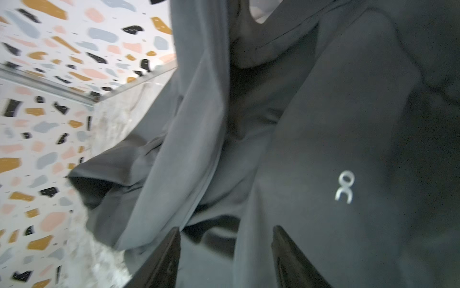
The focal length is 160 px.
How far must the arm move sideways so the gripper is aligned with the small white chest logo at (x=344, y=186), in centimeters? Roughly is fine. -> Right 10 centimeters
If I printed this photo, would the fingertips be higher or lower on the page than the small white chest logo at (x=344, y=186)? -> Lower
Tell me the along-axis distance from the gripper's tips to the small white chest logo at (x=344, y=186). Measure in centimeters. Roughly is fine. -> Approx. 4 centimeters
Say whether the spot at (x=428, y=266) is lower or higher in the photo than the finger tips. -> Lower
